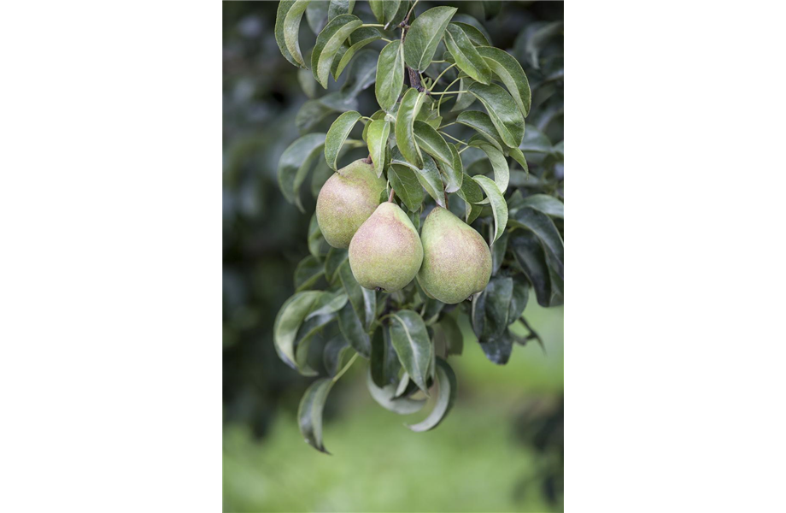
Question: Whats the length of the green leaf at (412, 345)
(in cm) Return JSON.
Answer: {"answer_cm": 8.7}

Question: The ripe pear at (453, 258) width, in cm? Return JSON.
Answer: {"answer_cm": 5.8}

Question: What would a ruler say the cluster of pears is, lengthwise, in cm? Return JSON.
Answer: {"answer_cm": 15.4}

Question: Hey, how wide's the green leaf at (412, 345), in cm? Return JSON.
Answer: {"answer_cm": 3.6}

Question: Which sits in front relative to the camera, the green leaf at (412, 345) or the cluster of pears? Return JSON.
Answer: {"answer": "cluster of pears"}

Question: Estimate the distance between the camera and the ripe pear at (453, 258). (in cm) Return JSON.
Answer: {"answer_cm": 87.1}

